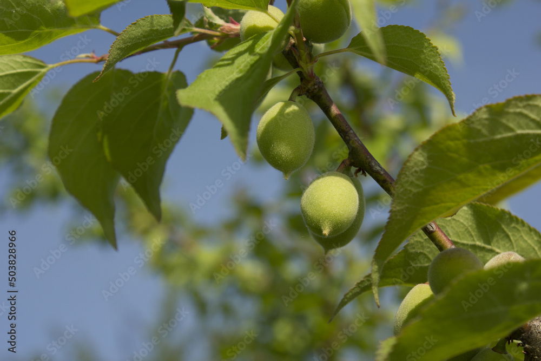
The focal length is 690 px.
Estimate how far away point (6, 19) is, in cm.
27.0
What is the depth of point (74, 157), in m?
0.289
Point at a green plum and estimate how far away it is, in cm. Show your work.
Position in the image: (286, 136)
Endpoints: (285, 178), (287, 100)
Apparent size = √((287 − 285)² + (178 − 100)²) = 78 px
Physical size ≈ 2.8 cm
Distance = focal length × physical size / apparent size = 690 × 2.8 / 78 = 24.8 cm
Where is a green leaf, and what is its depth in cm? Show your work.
Position in the image: (86, 146)
Endpoints: (83, 78), (112, 245)
Apparent size = √((112 − 83)² + (245 − 78)²) = 169 px
Physical size ≈ 7.2 cm
Distance = focal length × physical size / apparent size = 690 × 7.2 / 169 = 29.4 cm
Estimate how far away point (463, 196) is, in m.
0.201
